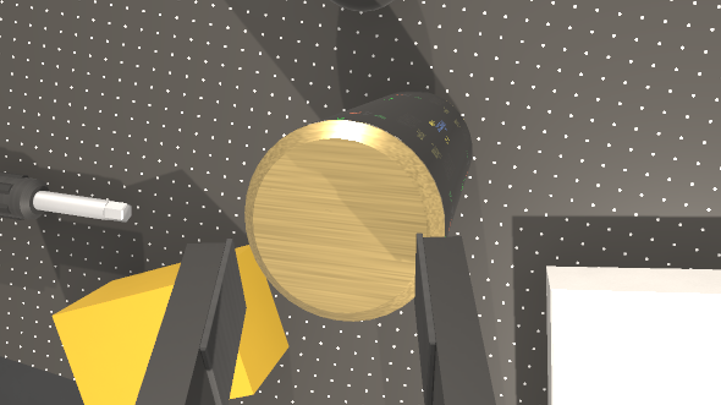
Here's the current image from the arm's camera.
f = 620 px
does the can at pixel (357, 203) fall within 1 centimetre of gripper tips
no
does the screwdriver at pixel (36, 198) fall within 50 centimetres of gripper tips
yes
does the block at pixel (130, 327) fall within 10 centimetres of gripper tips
no
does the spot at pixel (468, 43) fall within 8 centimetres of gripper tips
no
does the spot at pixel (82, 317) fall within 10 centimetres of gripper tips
no
